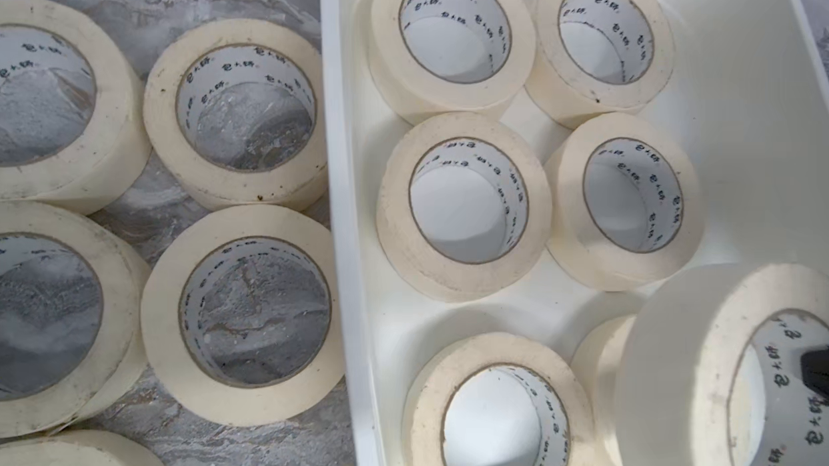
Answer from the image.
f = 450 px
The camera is 29.5 cm above the table.
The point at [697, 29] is 2.0 cm above the table.
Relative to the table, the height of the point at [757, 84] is 5.0 cm.
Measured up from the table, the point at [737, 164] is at 1.9 cm.
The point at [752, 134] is 3.6 cm above the table.
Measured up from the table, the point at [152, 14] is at 0.0 cm.
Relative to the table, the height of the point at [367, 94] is 0.0 cm.
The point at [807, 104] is 7.7 cm above the table.
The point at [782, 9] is 8.0 cm above the table.
